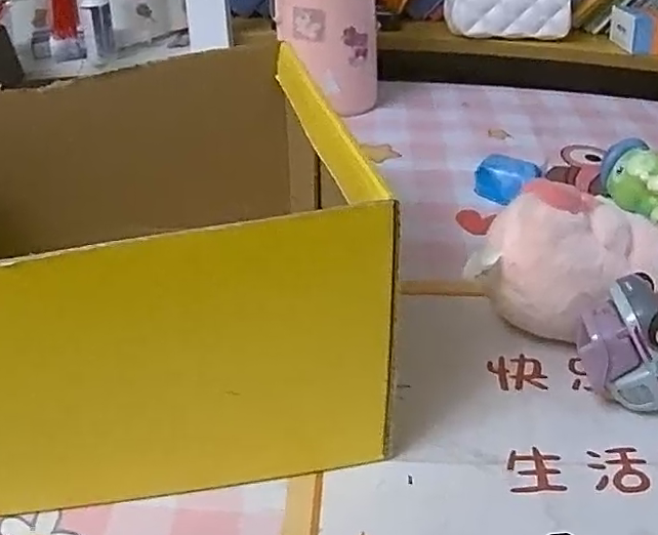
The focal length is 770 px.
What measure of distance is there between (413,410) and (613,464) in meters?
0.092

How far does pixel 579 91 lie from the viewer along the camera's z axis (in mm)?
731

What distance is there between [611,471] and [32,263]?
240 millimetres

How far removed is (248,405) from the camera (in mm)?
279

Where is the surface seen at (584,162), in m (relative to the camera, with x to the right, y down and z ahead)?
(0.198, -0.085, 0.570)

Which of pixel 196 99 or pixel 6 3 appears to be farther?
pixel 6 3

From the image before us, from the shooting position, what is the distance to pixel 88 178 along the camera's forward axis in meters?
0.437

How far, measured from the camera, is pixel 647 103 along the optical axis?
70.2 cm

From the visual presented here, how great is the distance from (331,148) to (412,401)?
0.389ft

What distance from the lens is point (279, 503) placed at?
0.290 meters

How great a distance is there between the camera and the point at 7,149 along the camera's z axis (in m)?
0.413

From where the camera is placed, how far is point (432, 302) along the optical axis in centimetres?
40.6

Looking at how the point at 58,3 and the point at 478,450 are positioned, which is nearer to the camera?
the point at 478,450

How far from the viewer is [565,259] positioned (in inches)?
13.09

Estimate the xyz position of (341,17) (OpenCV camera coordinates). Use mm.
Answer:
(12, -204, 600)

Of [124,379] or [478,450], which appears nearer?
[124,379]

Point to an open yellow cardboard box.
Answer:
[80, 358]

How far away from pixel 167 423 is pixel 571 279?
0.616ft
